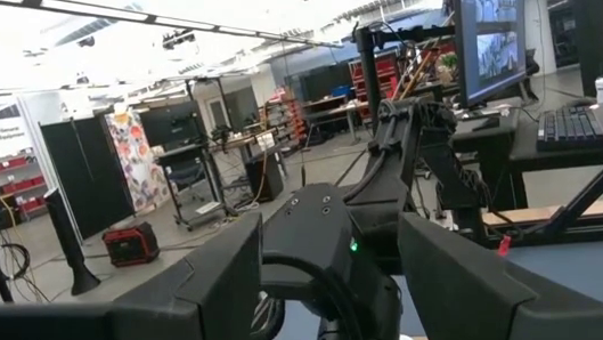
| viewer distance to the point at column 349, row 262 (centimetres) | 21 |
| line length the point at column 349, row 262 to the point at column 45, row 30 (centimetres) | 529 |
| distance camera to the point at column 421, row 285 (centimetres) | 9 |
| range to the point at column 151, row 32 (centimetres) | 471 |
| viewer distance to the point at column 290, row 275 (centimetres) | 20 |
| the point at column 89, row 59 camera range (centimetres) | 453 |
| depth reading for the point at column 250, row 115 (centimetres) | 485 |
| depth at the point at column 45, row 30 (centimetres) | 422 |
